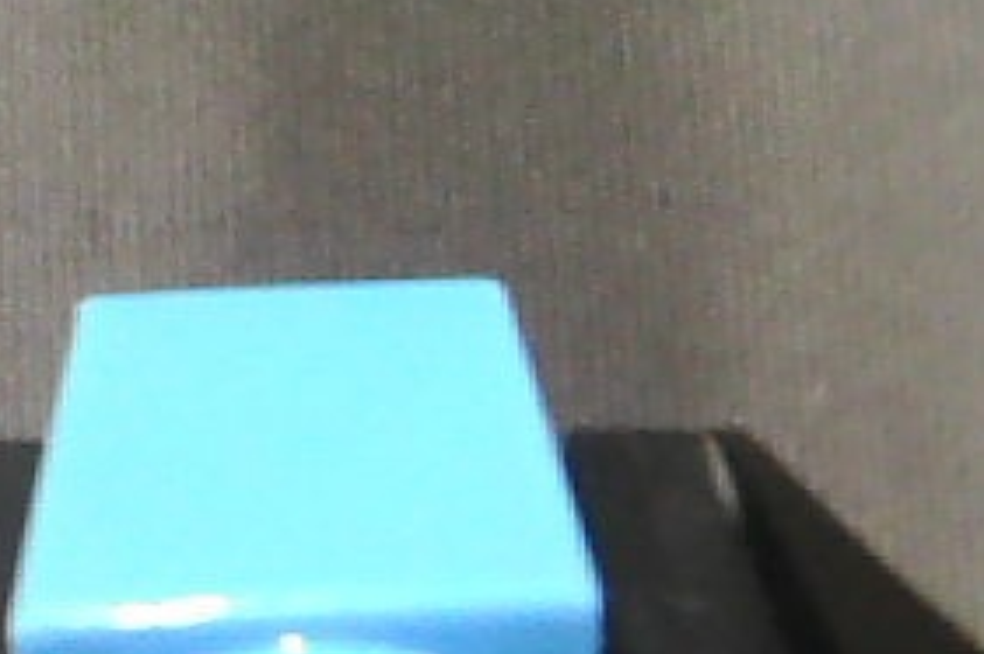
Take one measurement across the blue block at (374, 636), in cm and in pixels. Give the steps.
True size ≈ 2.7 cm
Edge pixels: (12, 636), (600, 636)
Size in the image = 600 - 12 = 588 px
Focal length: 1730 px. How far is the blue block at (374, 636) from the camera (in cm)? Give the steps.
Distance from the camera = focal length · true size / size in the image = 1730 · 2.7 / 588 = 7.9 cm
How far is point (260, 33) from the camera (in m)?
0.260
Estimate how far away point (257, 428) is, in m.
0.093
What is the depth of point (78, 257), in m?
0.260
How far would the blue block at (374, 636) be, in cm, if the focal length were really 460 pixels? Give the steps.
Distance from the camera = focal length · true size / size in the image = 460 · 2.7 / 588 = 2.1 cm
